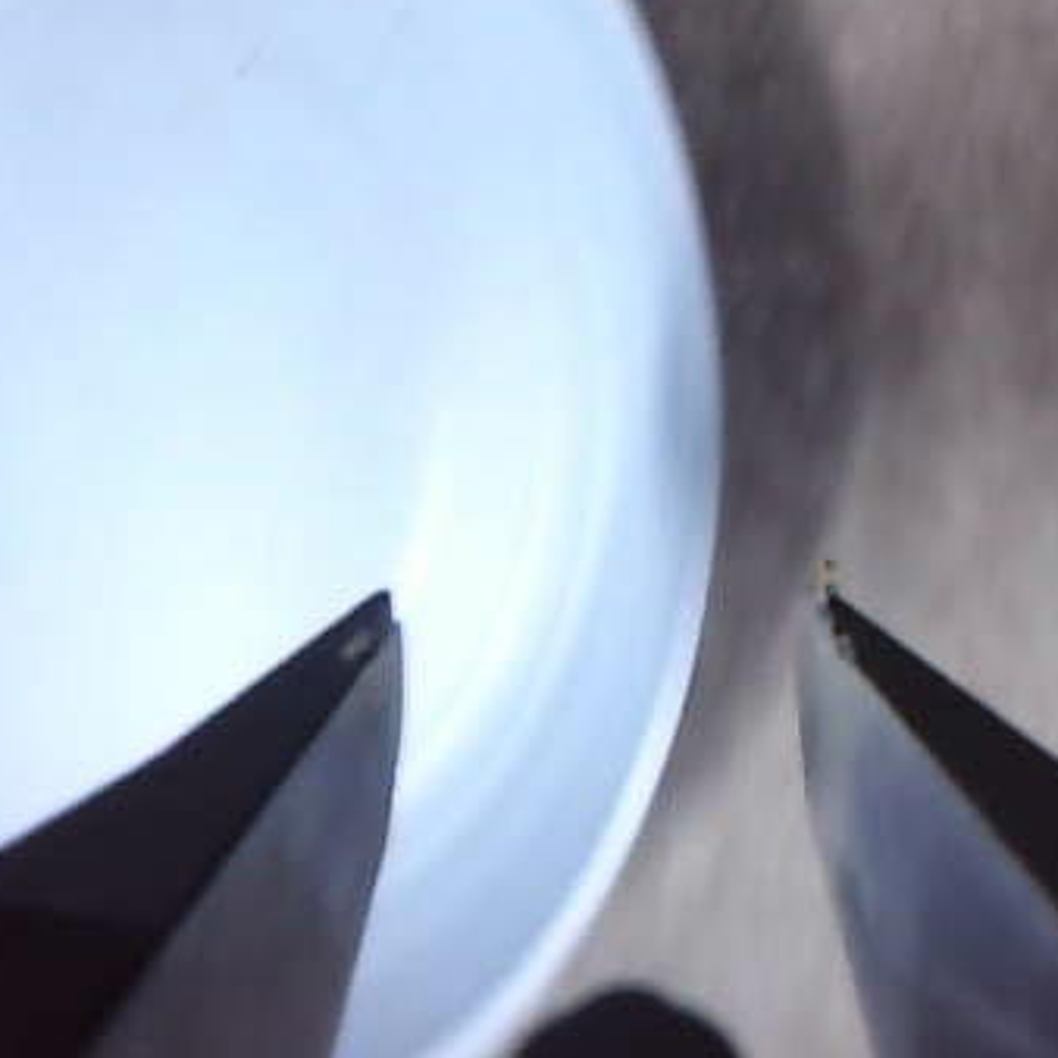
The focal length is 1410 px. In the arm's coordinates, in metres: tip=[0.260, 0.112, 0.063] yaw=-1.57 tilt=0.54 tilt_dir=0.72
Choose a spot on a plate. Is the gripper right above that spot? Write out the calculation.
Plate: pixel (145, 242)
Going straight down, the gripper lands at: (766, 609)
Offset right in the picture ≈ -0.087 m
Offset up in the picture ≈ 0.046 m
Picture right, in the arm's axes = (cos(yaw), sin(yaw)) = (cos(-1.57), sin(-1.57)) = (0.001, -1.000)
Picture up, in the arm's axes = (-sin(yaw), cos(yaw)) = (1.000, 0.001)
Move = offset right · picture right + offset up · picture up = -0.087 · (0.001, -1.000) + 0.046 · (1.000, 0.001) = (0.046, 0.087) m
Target = tip + move = (0.260, 0.112) + (0.046, 0.087) = (0.306, 0.199) m
Distance to move = √(0.046² + 0.087²) = 0.098 m
Lined up (within 0.02 m)? 0.098 ≥ 0.02, so no
